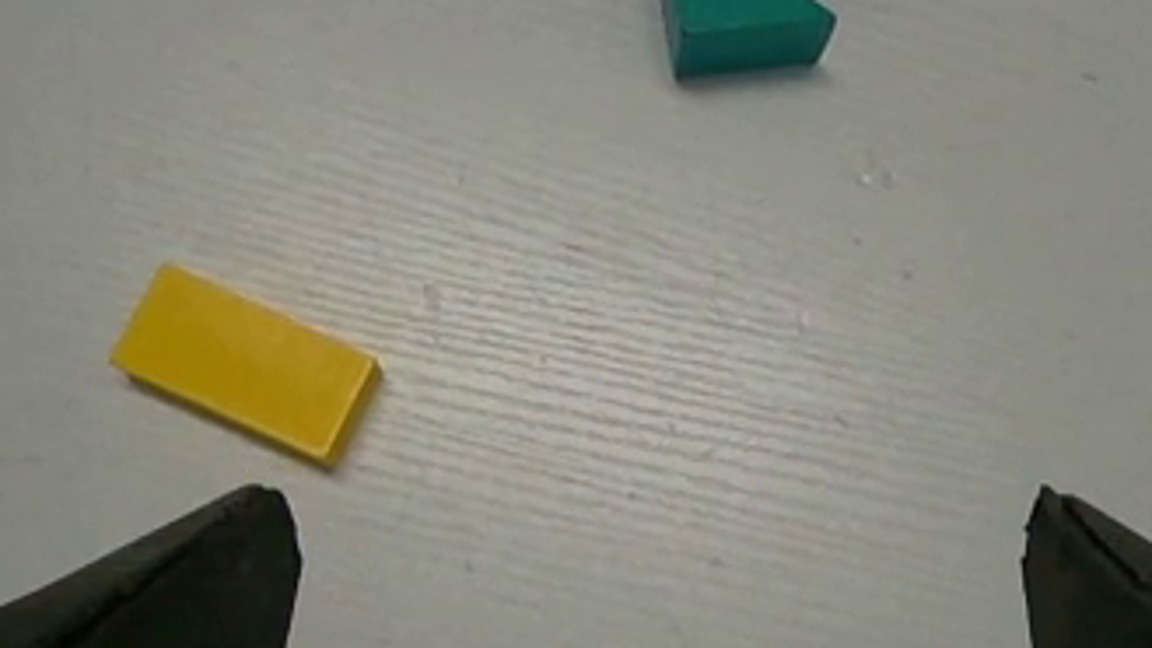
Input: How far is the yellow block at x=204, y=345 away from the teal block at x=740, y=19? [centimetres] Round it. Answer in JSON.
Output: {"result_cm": 13}
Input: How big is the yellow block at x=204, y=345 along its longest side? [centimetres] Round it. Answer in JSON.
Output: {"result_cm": 5}
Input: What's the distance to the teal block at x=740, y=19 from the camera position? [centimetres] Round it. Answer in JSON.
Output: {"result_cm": 30}
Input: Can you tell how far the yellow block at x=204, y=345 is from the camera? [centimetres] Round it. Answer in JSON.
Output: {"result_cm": 29}
